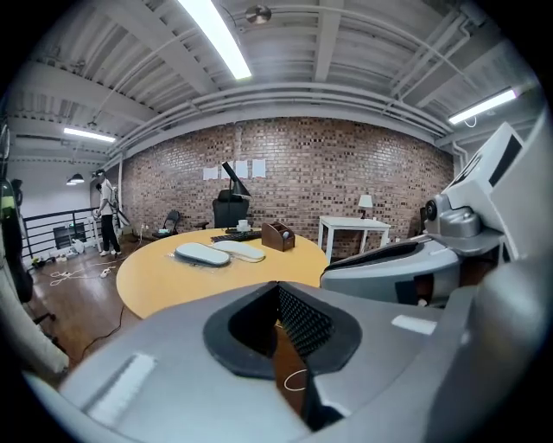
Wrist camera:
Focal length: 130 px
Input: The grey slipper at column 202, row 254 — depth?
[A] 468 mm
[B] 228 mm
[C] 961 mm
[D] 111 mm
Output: A
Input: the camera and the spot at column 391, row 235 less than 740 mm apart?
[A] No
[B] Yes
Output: A
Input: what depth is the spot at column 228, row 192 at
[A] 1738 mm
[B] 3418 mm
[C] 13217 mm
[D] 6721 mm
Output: A
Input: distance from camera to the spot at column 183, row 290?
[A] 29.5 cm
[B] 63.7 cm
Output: A
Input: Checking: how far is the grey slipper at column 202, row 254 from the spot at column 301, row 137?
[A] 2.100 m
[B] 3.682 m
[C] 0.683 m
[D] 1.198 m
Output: A
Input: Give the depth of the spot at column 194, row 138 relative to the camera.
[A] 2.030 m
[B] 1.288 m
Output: A
